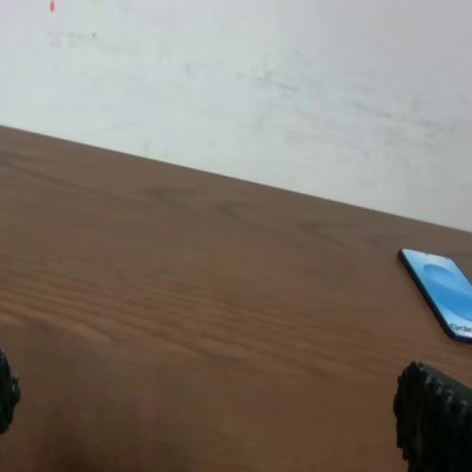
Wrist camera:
Q: how far are the fingertips from the phone near (x=468, y=320)?
Looks like 44.0cm.
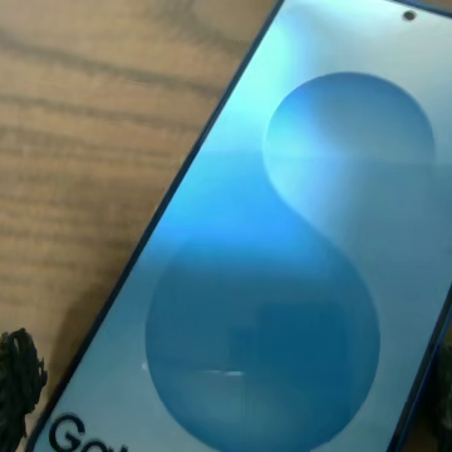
Q: how far are the fingertips from the phone near (x=259, y=347)?
Looks like 0.9cm.
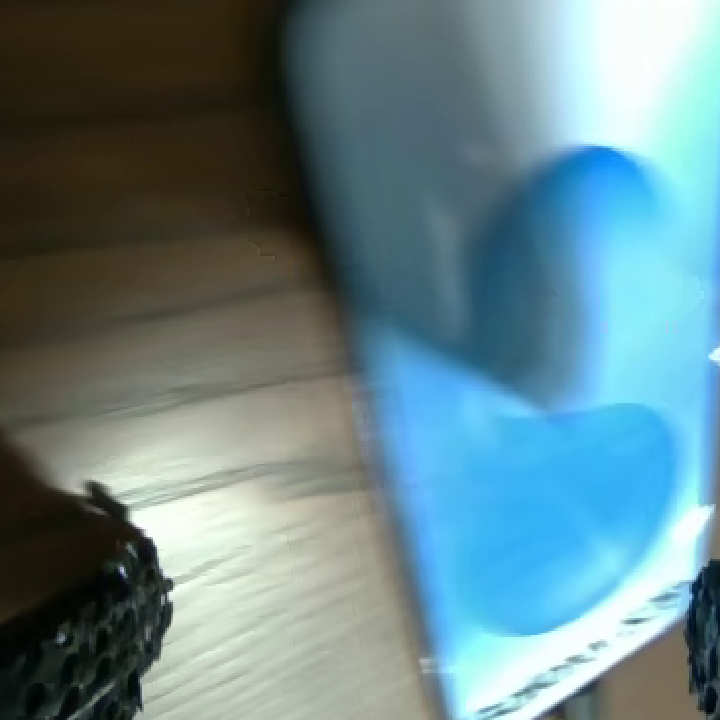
Q: how far are the fingertips from the phone near (x=523, y=129)?
Looks like 6.8cm.
